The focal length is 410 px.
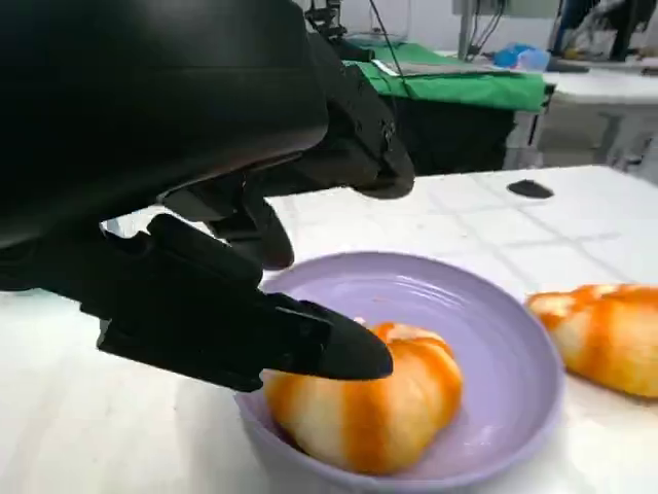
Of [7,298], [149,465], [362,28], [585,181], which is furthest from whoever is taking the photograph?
[362,28]

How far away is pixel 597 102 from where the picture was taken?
37.51 inches

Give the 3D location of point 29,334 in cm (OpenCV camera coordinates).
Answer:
(-21.4, 6.1, 28.1)

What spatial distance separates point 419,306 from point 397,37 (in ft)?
6.733

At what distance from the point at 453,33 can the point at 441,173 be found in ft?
5.118

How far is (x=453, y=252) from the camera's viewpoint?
395 mm

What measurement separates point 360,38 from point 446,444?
5.032 ft

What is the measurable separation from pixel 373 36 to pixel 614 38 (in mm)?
1479

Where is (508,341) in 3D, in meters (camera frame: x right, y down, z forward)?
(0.115, 0.061, 0.266)

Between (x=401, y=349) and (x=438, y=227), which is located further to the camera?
(x=438, y=227)

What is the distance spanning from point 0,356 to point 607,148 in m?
1.285

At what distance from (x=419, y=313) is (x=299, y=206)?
0.771ft

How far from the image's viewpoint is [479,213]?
1.573ft

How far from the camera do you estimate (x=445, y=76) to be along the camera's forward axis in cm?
82.7

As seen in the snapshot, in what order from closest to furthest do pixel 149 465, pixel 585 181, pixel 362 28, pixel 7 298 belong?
pixel 149 465
pixel 7 298
pixel 585 181
pixel 362 28

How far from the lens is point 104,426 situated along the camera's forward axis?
21.8 centimetres

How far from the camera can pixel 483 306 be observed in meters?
0.294

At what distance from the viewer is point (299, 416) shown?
0.609 feet

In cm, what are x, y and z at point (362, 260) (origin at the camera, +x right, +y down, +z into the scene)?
(2.3, 1.0, 33.3)

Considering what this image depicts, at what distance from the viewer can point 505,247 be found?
1.329 ft

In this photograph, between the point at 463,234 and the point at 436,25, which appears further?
the point at 436,25

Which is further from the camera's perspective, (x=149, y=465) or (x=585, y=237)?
(x=585, y=237)

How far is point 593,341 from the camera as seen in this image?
241 millimetres
